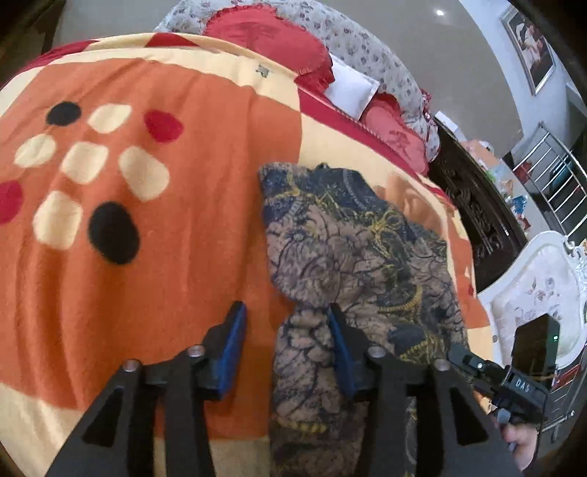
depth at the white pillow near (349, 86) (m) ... 0.547
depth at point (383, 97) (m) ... 0.663
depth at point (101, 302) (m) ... 0.068
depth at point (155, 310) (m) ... 0.085
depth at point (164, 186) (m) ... 0.109
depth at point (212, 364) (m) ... 0.073
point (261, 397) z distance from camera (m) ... 0.093
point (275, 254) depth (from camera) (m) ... 0.123
